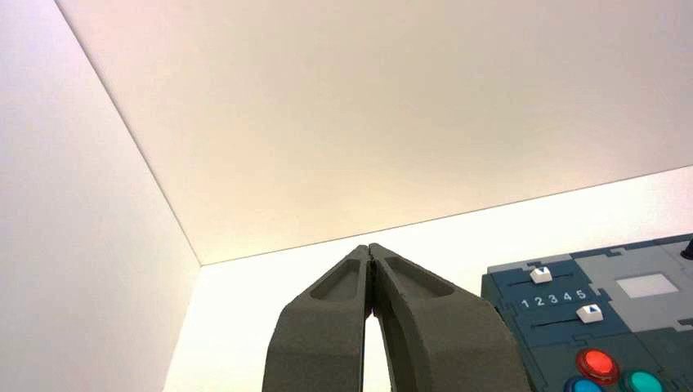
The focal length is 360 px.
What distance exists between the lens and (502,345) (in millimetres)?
70

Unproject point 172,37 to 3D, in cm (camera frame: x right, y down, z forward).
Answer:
(-22.2, -20.8, 45.0)

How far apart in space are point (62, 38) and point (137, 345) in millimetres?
383

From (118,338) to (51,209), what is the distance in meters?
0.16

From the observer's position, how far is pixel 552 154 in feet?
1.95

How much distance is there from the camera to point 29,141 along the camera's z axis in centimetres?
34.8

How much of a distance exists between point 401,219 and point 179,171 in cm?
37.7

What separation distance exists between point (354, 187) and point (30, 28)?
0.44 metres

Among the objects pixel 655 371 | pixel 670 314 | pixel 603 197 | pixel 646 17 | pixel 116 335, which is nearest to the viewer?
pixel 655 371

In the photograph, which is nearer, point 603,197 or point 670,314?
point 670,314

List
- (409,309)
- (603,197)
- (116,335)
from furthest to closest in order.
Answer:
(603,197) > (116,335) > (409,309)

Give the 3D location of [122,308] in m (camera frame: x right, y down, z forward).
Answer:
(-0.272, 0.133, 0.428)

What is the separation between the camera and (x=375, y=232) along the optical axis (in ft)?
2.11

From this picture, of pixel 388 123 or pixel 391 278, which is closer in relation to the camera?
pixel 391 278

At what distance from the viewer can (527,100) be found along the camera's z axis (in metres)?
0.54

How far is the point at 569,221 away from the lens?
57.7cm

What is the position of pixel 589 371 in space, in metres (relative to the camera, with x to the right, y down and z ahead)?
(0.215, 0.152, 0.310)

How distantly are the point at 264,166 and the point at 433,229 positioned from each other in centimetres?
30.8

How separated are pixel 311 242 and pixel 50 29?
0.46 m

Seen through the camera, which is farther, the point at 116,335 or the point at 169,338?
the point at 169,338

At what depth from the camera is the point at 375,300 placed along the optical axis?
12.5 cm

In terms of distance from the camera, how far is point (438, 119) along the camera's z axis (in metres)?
0.54

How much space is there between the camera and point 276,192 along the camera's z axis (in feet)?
1.90
